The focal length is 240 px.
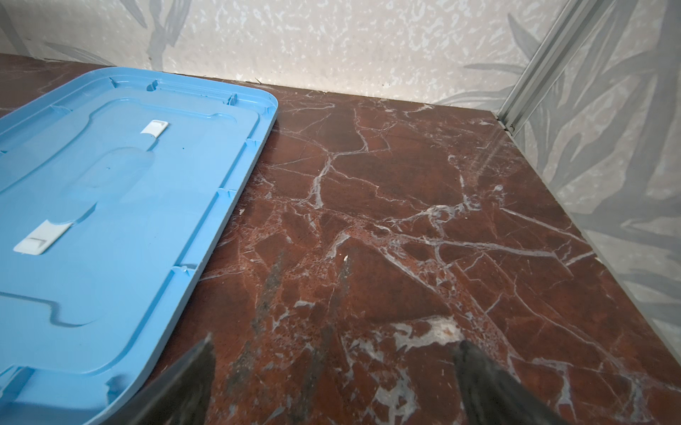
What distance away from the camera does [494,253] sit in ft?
0.723

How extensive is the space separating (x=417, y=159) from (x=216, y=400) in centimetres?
28.4

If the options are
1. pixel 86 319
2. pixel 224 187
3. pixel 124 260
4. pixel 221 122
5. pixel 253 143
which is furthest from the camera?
pixel 221 122

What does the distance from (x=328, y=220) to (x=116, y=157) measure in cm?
21.6

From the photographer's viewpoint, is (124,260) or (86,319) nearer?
(86,319)

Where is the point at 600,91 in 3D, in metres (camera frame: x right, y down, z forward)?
(0.346, -0.148, 0.308)

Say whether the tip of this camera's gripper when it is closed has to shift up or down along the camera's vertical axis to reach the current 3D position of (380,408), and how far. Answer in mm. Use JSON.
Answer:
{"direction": "down", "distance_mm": 58}

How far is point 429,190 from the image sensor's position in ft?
0.860

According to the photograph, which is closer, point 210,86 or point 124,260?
point 124,260

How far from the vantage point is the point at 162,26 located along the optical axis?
35.6 centimetres

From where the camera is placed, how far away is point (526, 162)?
315 millimetres

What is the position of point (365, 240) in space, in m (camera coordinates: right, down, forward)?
(0.030, 0.022, 0.213)

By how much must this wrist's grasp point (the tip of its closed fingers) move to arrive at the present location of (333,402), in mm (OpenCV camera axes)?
(2, 53, 47)

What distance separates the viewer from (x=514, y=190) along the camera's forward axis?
0.279m

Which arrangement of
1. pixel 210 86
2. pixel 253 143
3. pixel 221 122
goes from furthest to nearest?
1. pixel 210 86
2. pixel 221 122
3. pixel 253 143

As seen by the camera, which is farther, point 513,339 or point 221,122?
point 221,122

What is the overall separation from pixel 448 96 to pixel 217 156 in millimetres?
394

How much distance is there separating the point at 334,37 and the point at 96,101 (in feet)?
1.051

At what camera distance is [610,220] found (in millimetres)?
287

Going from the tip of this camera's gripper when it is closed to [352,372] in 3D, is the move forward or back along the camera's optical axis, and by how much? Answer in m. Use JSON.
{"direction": "forward", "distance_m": 0.057}

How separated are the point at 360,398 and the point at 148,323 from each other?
0.456 feet

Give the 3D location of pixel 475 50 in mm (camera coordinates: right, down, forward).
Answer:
(224, -239, 373)

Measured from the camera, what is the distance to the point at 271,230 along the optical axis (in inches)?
8.24

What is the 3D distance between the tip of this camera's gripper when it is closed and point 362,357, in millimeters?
77

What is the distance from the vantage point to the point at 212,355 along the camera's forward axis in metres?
0.094

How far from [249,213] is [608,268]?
336 millimetres

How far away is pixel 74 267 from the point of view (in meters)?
0.167
